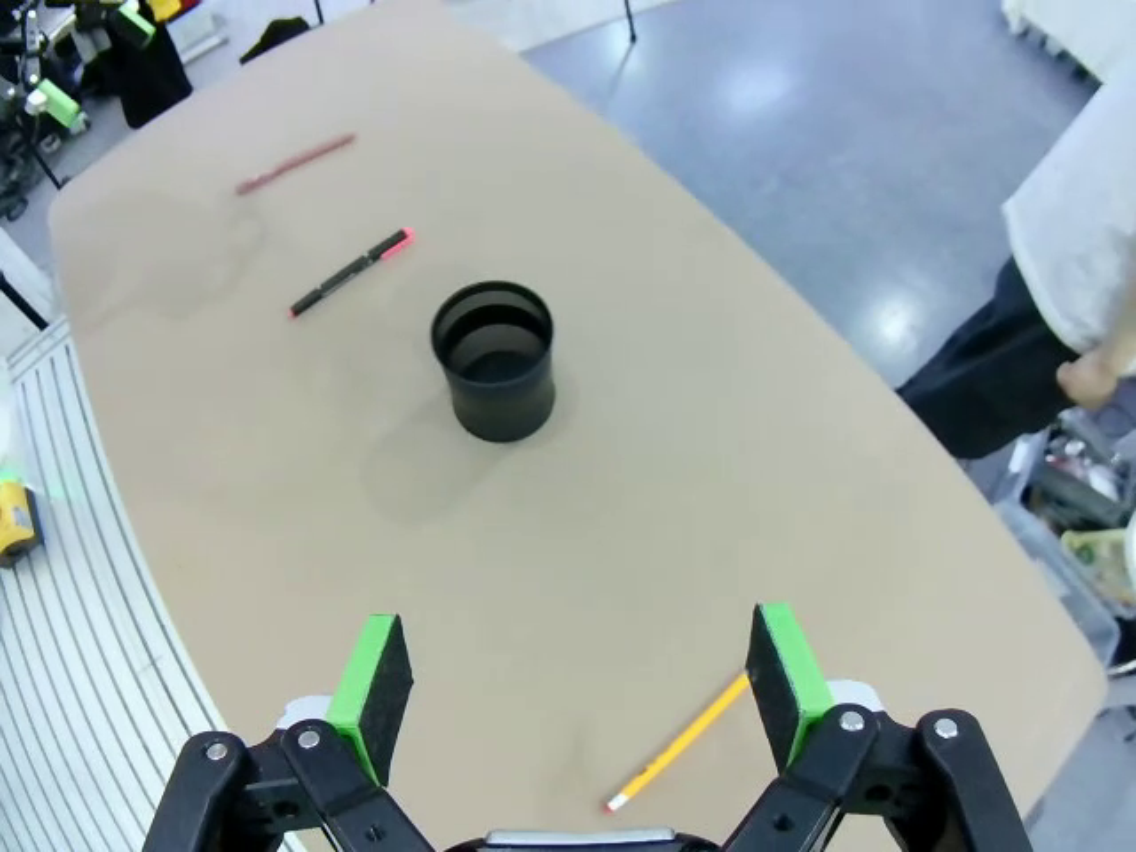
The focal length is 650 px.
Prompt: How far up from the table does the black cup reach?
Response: approximately 9.6 centimetres

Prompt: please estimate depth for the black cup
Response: approximately 48.5 centimetres

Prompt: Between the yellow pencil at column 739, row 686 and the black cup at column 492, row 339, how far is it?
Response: approximately 31.3 centimetres

